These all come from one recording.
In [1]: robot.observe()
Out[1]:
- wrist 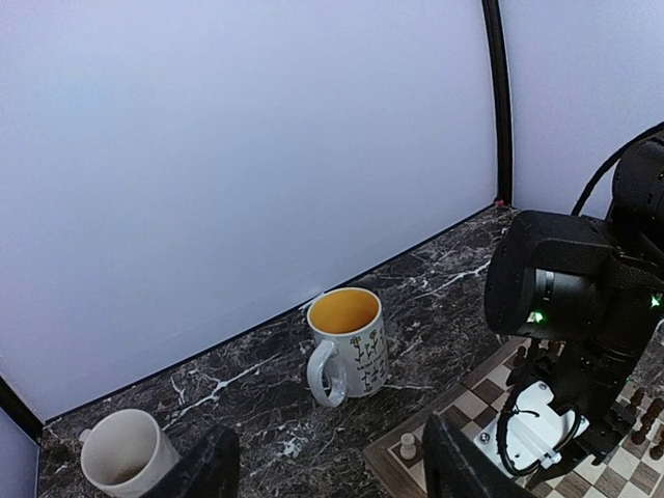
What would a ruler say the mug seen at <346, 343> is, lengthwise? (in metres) 0.142 m
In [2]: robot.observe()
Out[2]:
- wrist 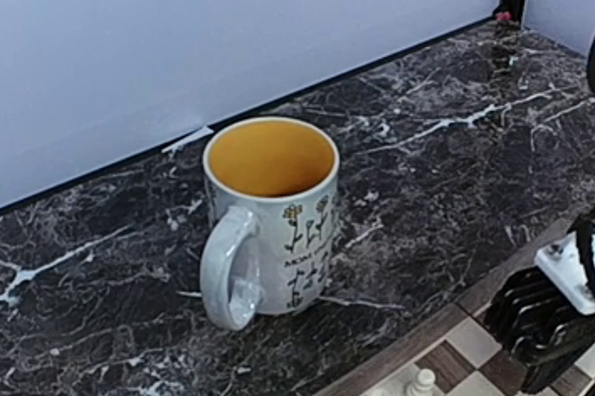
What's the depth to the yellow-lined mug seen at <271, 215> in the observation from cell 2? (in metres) 0.340 m
